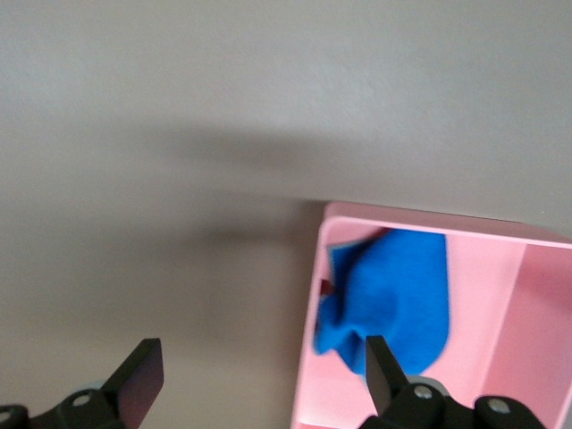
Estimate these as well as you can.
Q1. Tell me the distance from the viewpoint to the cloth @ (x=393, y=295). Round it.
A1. The cloth @ (x=393, y=295) sits about 36 centimetres away.

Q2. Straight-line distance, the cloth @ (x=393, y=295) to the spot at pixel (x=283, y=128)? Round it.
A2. approx 21 centimetres

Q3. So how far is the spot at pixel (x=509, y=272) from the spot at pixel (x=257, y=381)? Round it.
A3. It comes to 33 centimetres.

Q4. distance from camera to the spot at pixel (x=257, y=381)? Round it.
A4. It's roughly 44 centimetres from the lens.

